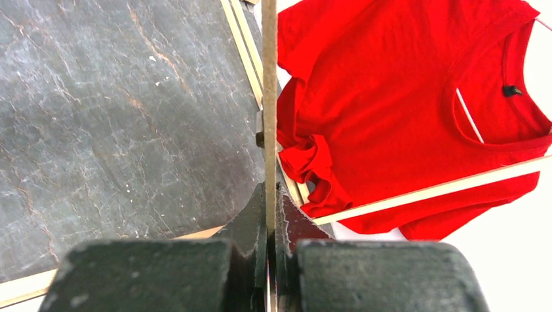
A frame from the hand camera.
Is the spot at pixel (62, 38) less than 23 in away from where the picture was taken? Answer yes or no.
Yes
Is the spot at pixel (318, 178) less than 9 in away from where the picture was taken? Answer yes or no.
No
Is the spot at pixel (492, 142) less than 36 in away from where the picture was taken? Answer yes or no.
Yes
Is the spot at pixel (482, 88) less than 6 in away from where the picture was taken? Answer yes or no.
No
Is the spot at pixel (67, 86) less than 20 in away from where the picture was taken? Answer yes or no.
Yes
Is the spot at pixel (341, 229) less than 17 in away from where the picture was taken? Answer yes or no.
No
